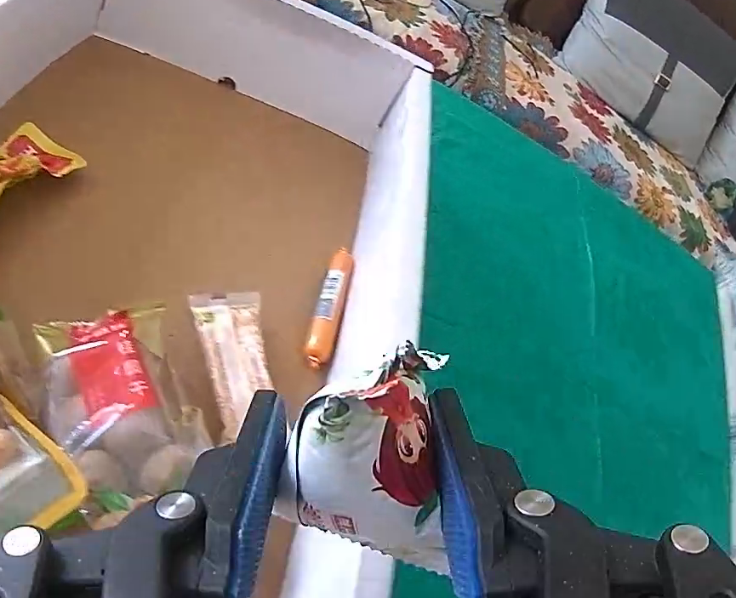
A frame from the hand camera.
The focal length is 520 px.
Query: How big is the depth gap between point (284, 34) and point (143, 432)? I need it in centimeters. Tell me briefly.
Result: By about 19.2cm.
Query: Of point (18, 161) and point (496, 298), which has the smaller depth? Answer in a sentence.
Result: Point (18, 161) sits closer.
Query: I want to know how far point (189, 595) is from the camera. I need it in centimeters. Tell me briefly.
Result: About 6.5cm from the camera.
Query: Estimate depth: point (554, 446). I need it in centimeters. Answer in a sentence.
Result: It's 38.2cm away.
